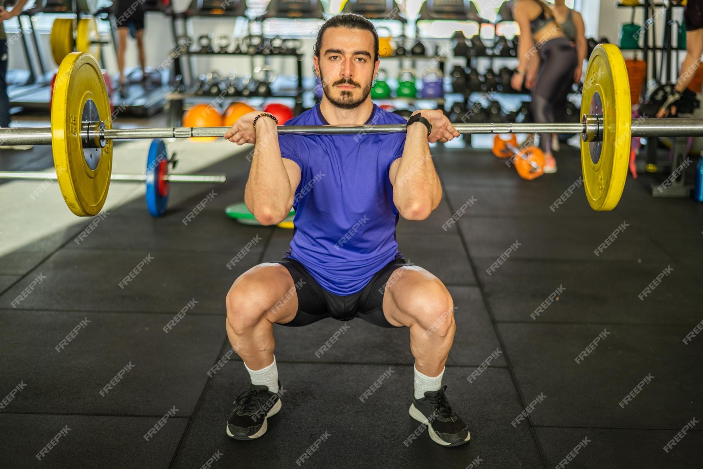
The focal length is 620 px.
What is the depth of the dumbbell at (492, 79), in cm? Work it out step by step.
Opposite edges: (490, 67), (490, 91)
True size ≈ 20.8 cm
Size in pixels = 91 − 67 = 24 px
Depth = focal length × true size ÷ size in pixels = 620 × 20.8 ÷ 24 = 537.3 cm
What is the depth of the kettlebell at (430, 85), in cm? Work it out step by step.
Opposite edges: (432, 69), (432, 98)
True size ≈ 25.6 cm
Size in pixels = 98 − 69 = 29 px
Depth = focal length × true size ÷ size in pixels = 620 × 25.6 ÷ 29 = 547.3 cm
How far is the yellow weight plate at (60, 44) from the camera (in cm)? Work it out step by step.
Opposite edges: (59, 18), (59, 65)
True size ≈ 36.9 cm
Size in pixels = 65 − 18 = 47 px
Depth = focal length × true size ÷ size in pixels = 620 × 36.9 ÷ 47 = 486.8 cm
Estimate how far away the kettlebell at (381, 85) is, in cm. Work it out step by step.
Opposite edges: (380, 69), (380, 98)
True size ≈ 25.6 cm
Size in pixels = 98 − 69 = 29 px
Depth = focal length × true size ÷ size in pixels = 620 × 25.6 ÷ 29 = 547.3 cm
